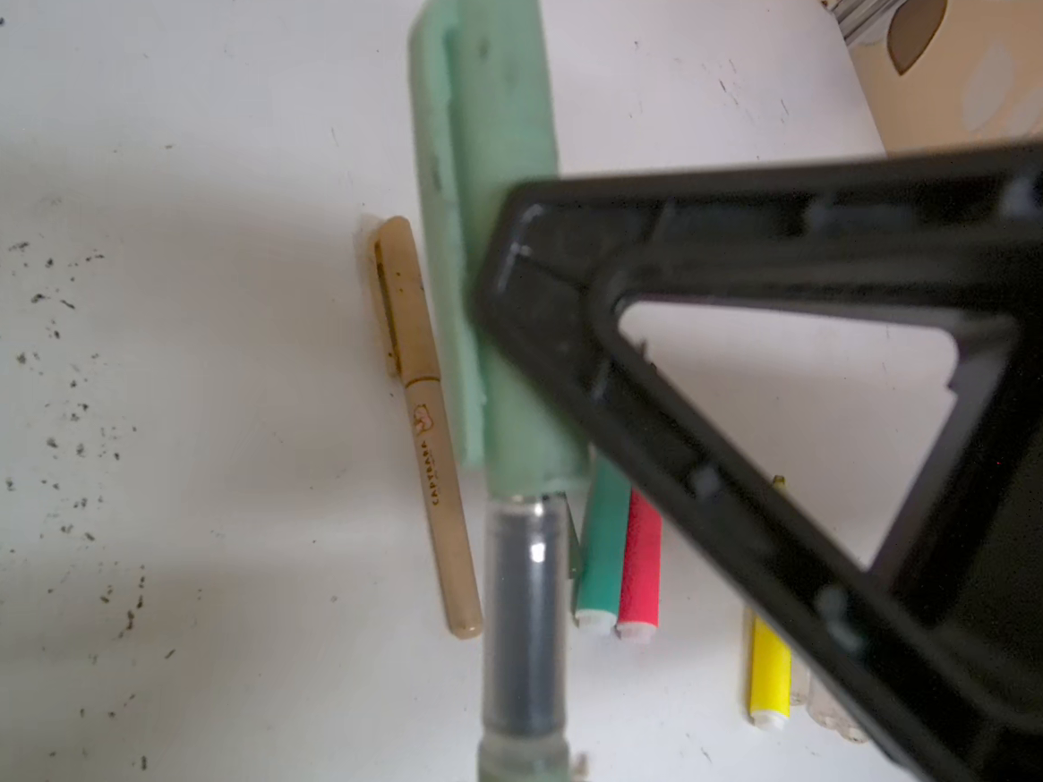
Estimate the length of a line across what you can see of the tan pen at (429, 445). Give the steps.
Physical size ≈ 13.4 cm
Edges: (388, 220), (464, 638)
Size in pixels = √((464 - 388)² + (638 - 220)²) = 425 px
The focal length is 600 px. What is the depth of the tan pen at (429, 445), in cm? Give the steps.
Depth = focal length · physical size / size in pixels = 600 · 13.4 / 425 = 18.9 cm
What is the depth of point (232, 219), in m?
0.184
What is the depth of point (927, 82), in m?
0.666
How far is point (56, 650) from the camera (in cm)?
13.2
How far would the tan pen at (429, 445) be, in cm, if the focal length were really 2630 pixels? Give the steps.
Depth = focal length · physical size / size in pixels = 2630 · 13.4 / 425 = 82.9 cm
